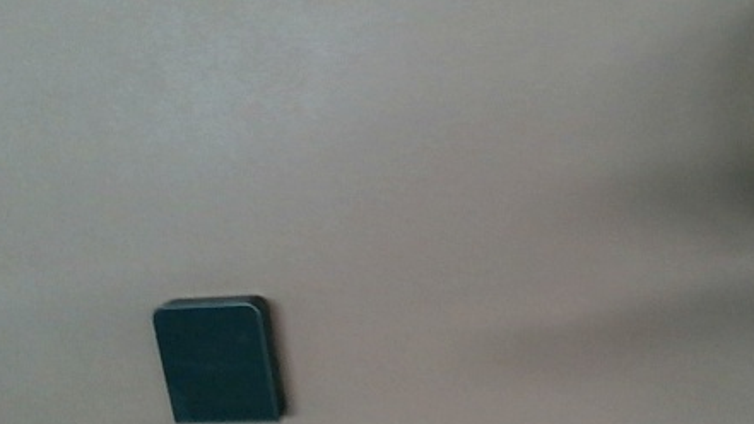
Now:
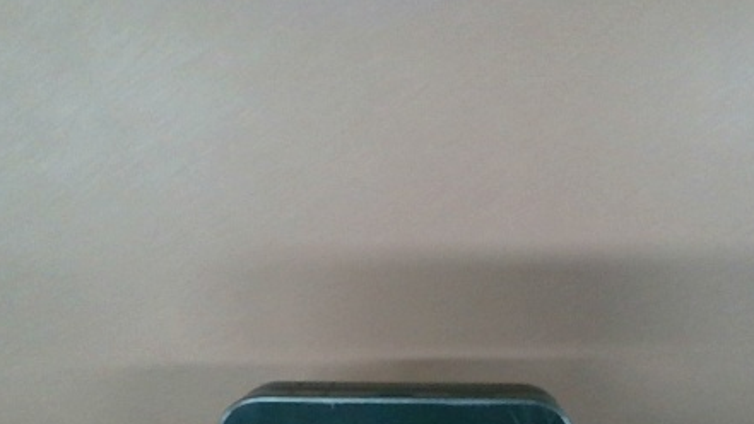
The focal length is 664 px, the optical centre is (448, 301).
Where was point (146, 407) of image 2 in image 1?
[227, 245]
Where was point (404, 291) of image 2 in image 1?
[333, 161]
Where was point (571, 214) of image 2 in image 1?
[410, 99]
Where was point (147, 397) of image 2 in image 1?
[226, 240]
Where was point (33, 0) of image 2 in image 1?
[131, 58]
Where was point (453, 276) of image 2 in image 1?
[356, 147]
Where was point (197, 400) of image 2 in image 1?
[249, 237]
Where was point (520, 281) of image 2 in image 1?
[392, 142]
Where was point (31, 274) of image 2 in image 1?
[162, 189]
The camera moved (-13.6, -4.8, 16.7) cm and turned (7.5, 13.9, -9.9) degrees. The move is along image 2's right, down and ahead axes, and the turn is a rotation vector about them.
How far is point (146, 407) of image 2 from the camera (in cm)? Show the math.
Match in image 1: (227, 245)
Lens distortion: small
Corrected for the turn = (227, 245) rotated by (-7.5, -13.9, 9.9) degrees = (38, 274)
Shift in y = 274 - 407 = -133 px
Pixels from centre = 274 - 301 = -27 px
Depth = (focal length * move down - pixels from centre * move ahead) / shift = (664 * (-4.8) - (-27) * 16.7) / (-133) = (-3187.2 - (-450.9)) / (-133) = -2736.3 / (-133) = 20.6 cm
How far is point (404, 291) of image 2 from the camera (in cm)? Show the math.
Match in image 1: (333, 161)
Lens distortion: small
Corrected for the turn = (333, 161) rotated by (-7.5, -13.9, 9.9) degrees = (182, 210)
Shift in x = 182 - 404 = -222 px
Pixels from centre = 182 - 448 = -266 px
Depth = (focal length * move right - pixels from centre * move ahead) / shift = (664 * (-13.6) - (-266) * 16.7) / (-222) = (-9030.4 - (-4442.2)) / (-222) = -4588.2 / (-222) = 20.7 cm
